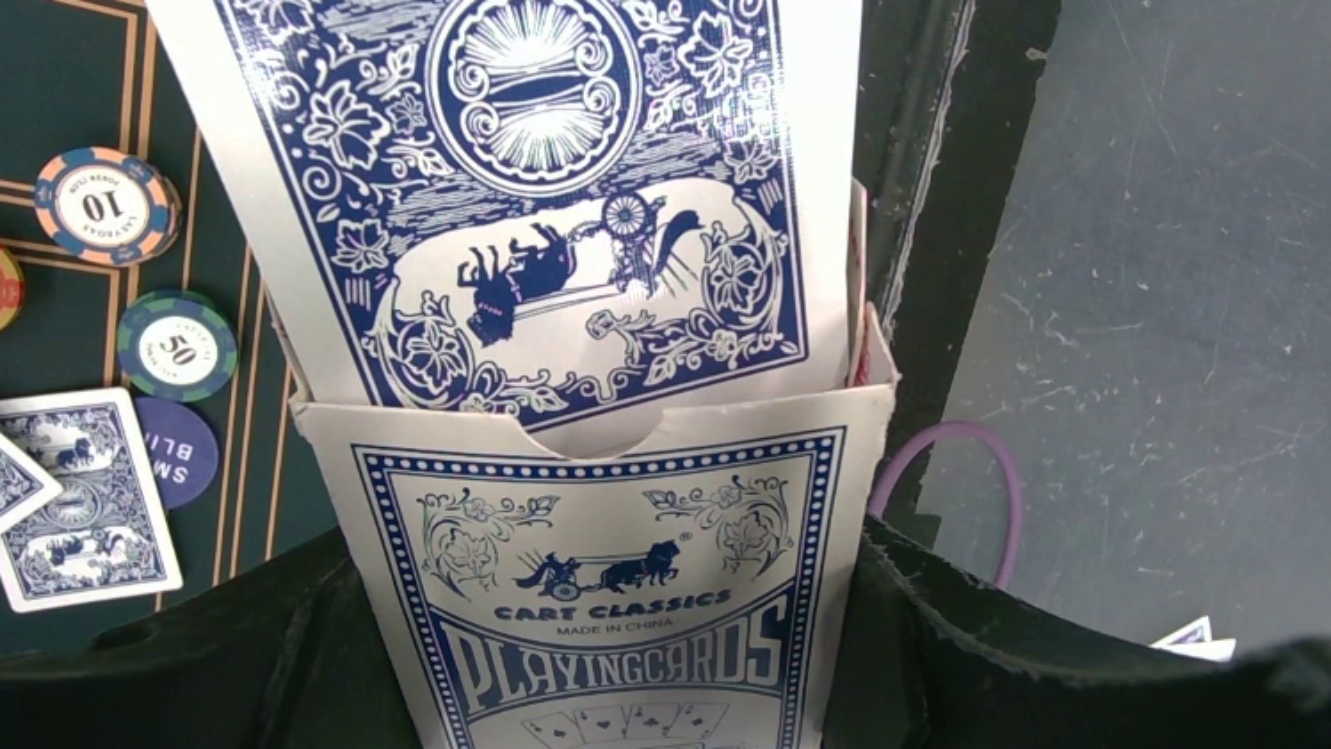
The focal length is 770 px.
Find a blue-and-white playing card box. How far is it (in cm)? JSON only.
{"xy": [607, 593], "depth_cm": 9.1}
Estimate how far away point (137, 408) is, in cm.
29.2
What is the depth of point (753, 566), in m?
0.092
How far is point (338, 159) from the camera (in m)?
0.074
